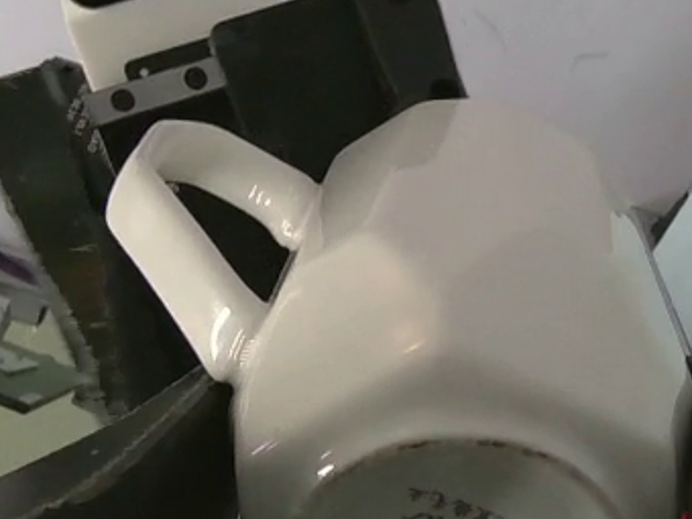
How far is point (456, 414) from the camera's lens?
92 mm

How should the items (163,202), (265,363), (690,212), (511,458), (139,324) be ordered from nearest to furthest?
(511,458) → (265,363) → (163,202) → (139,324) → (690,212)

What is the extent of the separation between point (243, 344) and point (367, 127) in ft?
0.344

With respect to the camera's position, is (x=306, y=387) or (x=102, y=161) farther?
(x=102, y=161)

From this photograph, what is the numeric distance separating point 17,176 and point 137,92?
0.124ft

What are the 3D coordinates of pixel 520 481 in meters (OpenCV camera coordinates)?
(0.021, 0.027, 0.093)

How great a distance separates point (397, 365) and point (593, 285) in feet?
0.107

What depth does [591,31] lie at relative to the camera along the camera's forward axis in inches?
26.36

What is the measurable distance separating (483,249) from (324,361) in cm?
2.6

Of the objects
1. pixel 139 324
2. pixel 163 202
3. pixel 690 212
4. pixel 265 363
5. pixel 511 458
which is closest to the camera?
pixel 511 458

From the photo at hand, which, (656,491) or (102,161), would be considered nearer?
(656,491)

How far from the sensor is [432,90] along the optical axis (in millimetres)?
206

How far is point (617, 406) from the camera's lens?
95 mm

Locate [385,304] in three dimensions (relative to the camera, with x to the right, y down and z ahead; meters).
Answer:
(0.005, 0.006, 0.104)

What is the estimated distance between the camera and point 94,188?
7.99 inches

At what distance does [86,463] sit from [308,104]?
0.453 feet

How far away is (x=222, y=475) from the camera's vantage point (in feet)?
0.398

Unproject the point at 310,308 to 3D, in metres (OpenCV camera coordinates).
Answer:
(-0.005, 0.007, 0.115)

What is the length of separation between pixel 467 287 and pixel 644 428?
0.029m

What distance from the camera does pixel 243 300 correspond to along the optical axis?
132 mm

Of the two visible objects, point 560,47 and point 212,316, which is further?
point 560,47

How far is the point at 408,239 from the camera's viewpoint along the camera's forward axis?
0.113 meters

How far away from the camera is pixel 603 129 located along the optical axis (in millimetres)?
723
